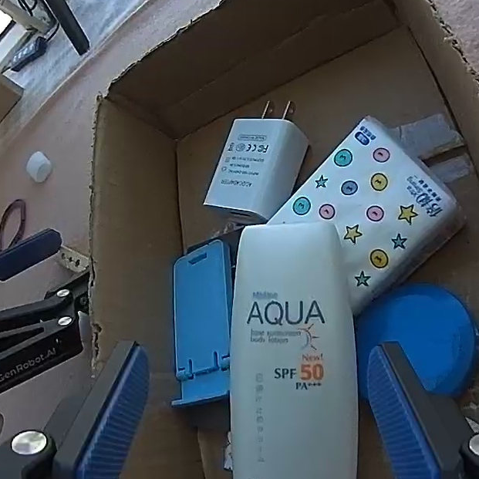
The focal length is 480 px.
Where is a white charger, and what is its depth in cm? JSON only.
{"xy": [264, 150], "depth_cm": 21.2}
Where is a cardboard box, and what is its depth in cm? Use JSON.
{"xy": [337, 32], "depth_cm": 22.8}
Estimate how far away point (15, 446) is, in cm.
7.3
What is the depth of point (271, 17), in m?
0.219
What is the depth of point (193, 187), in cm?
26.7
